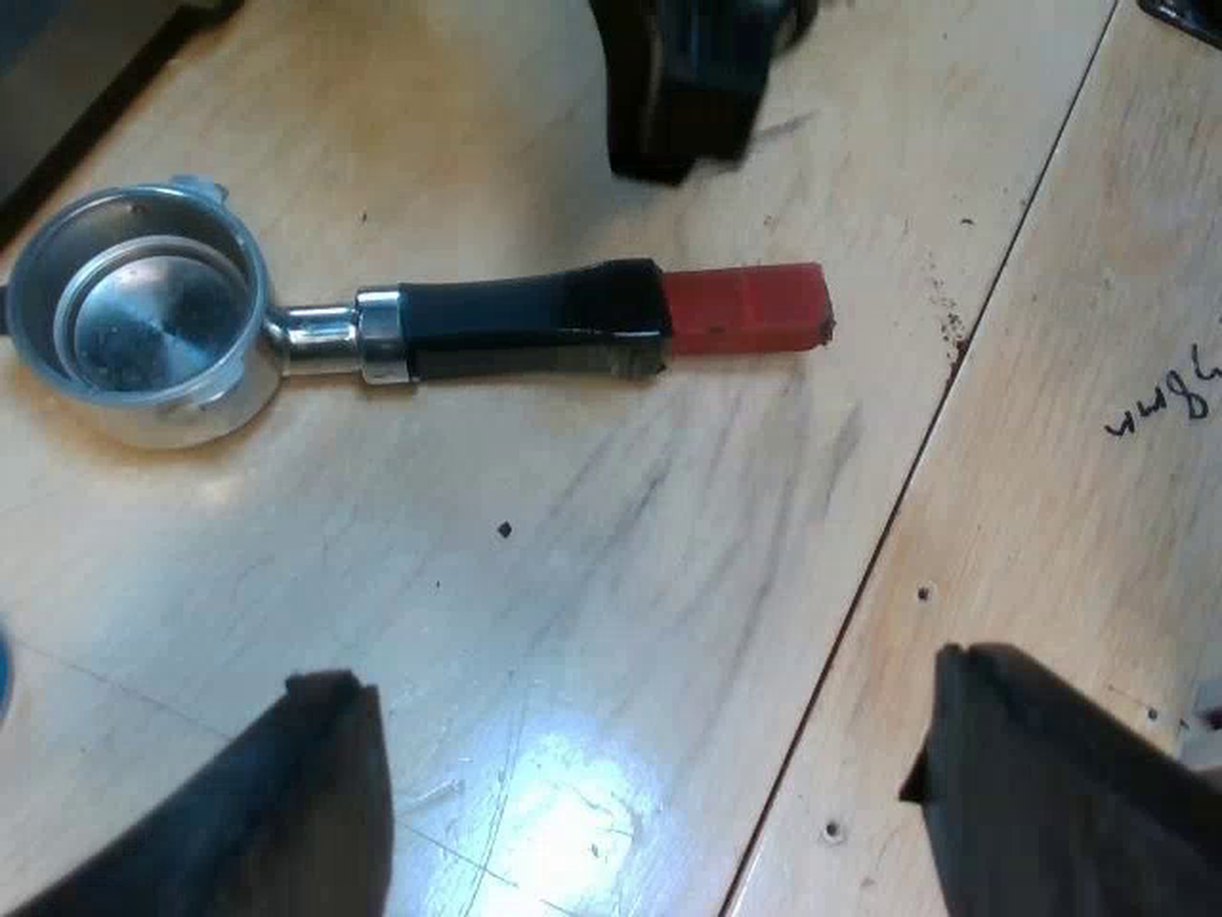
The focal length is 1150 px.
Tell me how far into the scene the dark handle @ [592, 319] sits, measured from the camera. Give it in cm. 30.9
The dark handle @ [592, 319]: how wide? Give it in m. 0.025
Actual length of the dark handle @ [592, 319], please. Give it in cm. 7.1
